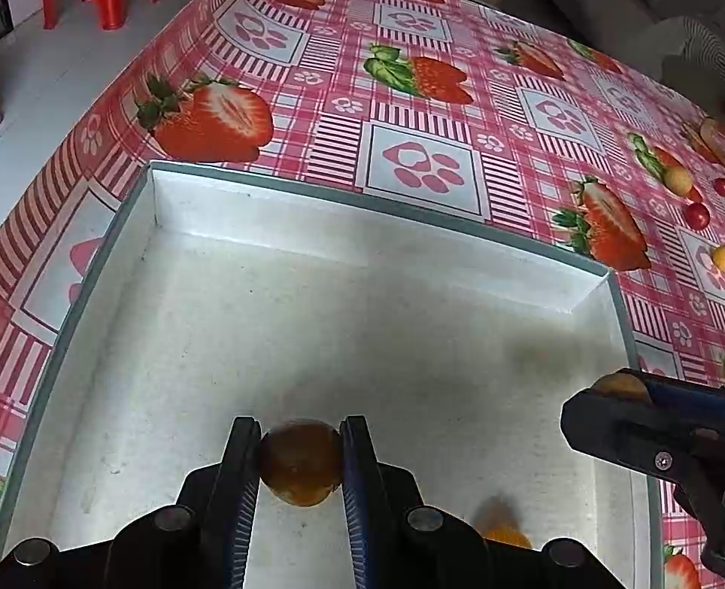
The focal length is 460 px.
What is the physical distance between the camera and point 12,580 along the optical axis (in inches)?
1.90

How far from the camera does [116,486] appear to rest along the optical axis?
12.5 cm

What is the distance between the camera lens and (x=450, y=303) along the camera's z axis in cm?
20.0

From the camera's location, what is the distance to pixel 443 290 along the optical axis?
0.203 m

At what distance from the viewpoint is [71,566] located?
0.197 feet

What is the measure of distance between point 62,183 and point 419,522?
0.550 feet

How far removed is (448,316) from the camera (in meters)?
0.196

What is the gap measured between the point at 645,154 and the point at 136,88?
416 mm

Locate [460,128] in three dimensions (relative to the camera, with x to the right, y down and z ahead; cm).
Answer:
(6.8, -11.2, 29.6)

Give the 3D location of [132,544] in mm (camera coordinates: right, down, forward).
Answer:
(-38, 43, 64)

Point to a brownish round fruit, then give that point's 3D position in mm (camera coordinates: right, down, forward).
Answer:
(299,463), at (-15, 41, 108)

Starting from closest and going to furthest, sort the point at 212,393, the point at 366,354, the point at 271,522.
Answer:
the point at 271,522
the point at 212,393
the point at 366,354

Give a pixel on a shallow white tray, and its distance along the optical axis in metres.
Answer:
(371,323), 0.184 metres

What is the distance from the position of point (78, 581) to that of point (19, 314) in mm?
110

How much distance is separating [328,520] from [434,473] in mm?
41

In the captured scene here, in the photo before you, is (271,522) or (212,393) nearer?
(271,522)

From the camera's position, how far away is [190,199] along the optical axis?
17.6 centimetres

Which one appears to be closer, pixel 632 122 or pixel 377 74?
pixel 377 74

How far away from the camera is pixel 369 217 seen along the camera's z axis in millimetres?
183
